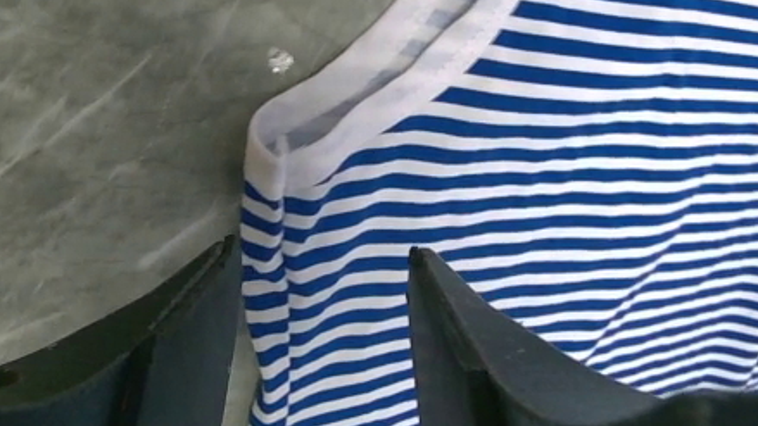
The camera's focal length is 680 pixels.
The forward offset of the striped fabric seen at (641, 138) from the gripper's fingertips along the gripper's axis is 10 centimeters.
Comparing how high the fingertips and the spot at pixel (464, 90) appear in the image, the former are lower.
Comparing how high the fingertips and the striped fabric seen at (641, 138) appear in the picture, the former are lower.
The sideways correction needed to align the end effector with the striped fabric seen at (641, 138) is 12 centimeters right.
